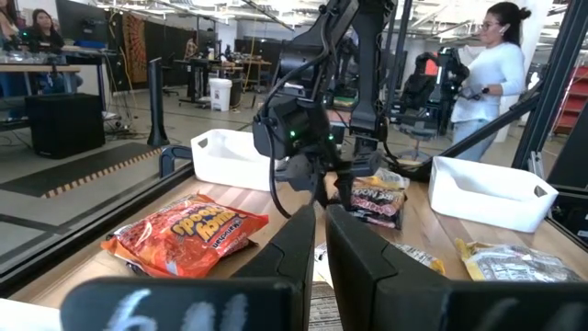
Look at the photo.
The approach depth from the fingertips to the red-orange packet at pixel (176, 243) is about 16.8 cm.
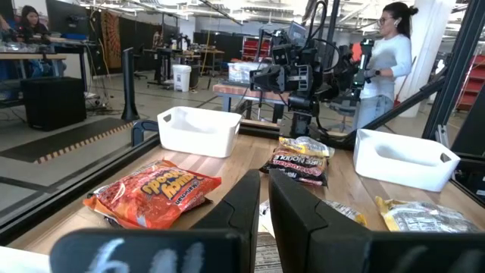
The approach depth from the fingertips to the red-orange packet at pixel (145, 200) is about 16.8 cm.
